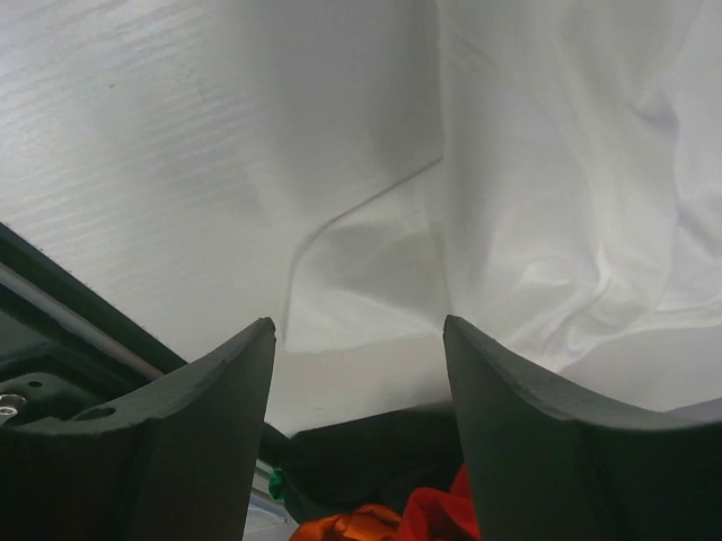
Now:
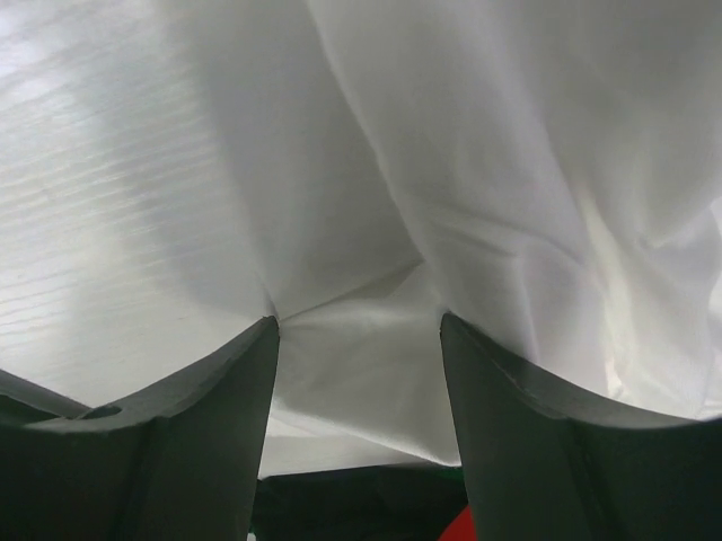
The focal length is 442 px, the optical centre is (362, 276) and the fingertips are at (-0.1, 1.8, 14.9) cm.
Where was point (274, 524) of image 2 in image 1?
[305, 474]
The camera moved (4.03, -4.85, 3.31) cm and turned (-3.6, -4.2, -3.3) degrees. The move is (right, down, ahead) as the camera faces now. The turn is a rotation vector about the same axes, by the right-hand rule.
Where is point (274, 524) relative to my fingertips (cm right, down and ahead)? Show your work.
In image 1: (305, 474)
Lens distortion: small
With the camera's turn undone = (305, 474) rotated by (3.6, 4.2, 3.3) degrees = (329, 438)
Disparity in y = 438 − 524 = -86 px
Pixels from centre = 438 − 276 = 162 px
Depth = (focal length × move down − pixels from centre × move ahead) / disparity = (442 × (-4.85) − 162 × 3.31) / (-86) = (-2143.7 − 536.22) / (-86) = -2679.92 / (-86) = 31.2 cm
Right of the camera ≈ -6.3 cm
Down from the camera ≈ 17.7 cm
Offset = (right, down, depth) − fingertips = (-6.3, 17.7, 31.2) − (-0.1, 1.8, 14.9) = (-6.2, 15.9, 16.3) cm
Between the fingers? no
